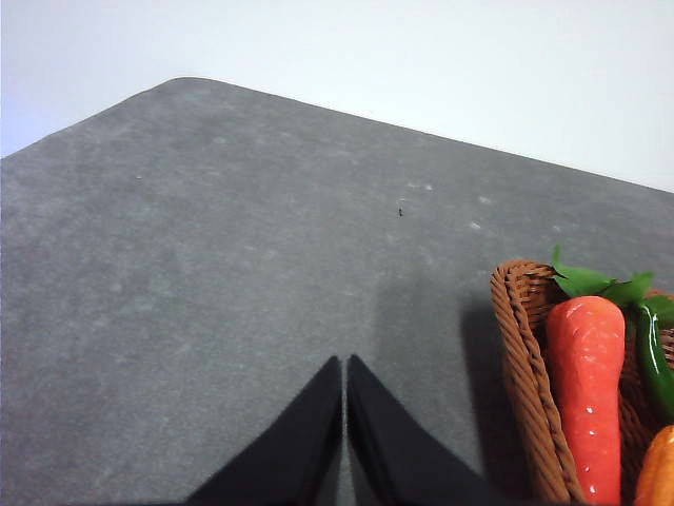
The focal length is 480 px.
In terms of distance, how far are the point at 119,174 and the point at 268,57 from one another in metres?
0.348

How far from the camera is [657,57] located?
2.121 ft

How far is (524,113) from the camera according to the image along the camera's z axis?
0.704 m

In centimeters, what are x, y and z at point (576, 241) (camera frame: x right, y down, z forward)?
(24.4, -1.1, 52.0)

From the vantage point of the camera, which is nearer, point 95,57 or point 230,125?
point 230,125

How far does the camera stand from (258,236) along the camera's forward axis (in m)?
0.397

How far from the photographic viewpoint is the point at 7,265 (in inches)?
12.11

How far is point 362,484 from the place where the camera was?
0.307ft

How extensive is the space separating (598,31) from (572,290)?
504 millimetres

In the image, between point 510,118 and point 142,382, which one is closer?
point 142,382

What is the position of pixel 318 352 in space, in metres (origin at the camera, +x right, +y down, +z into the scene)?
(-0.020, 0.063, 0.302)

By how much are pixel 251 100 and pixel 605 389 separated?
0.611m

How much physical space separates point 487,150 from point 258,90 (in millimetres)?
359

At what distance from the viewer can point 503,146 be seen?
2.407ft

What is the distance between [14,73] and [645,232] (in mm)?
932

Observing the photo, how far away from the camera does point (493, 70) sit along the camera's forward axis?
0.676 m

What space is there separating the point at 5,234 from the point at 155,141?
0.678 feet

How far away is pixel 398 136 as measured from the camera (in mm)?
702

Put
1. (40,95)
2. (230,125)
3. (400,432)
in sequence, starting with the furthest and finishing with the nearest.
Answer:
(40,95), (230,125), (400,432)

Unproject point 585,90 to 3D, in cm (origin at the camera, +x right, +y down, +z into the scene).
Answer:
(33.0, -22.8, 67.8)

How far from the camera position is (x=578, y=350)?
257 millimetres

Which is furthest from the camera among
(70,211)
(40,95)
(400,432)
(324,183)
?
(40,95)
